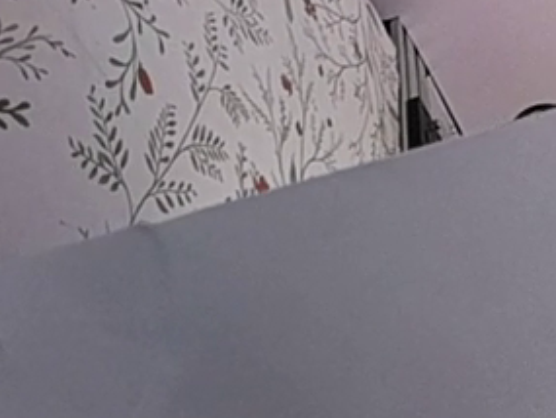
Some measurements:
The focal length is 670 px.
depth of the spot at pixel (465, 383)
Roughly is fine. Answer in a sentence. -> From the lens, the spot at pixel (465, 383) is about 10 cm away.
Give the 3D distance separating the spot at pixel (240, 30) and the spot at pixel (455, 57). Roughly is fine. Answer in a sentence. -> Going straight from the spot at pixel (240, 30) to the spot at pixel (455, 57) covers 43 cm.
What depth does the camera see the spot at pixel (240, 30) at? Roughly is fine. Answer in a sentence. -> Judging by eye, the spot at pixel (240, 30) is 32 cm from the camera.
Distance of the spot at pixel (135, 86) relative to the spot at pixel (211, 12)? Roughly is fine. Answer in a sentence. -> The vector from the spot at pixel (211, 12) to the spot at pixel (135, 86) has a length of 9 cm.
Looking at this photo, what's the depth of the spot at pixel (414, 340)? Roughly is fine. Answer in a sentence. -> In camera coordinates, the spot at pixel (414, 340) has a depth of 11 cm.
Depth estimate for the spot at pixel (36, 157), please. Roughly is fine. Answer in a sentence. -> The camera is separated from the spot at pixel (36, 157) by 18 cm.
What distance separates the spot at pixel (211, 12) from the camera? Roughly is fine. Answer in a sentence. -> Judging by eye, the spot at pixel (211, 12) is 30 cm from the camera.
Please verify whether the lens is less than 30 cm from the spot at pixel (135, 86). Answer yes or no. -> Yes.
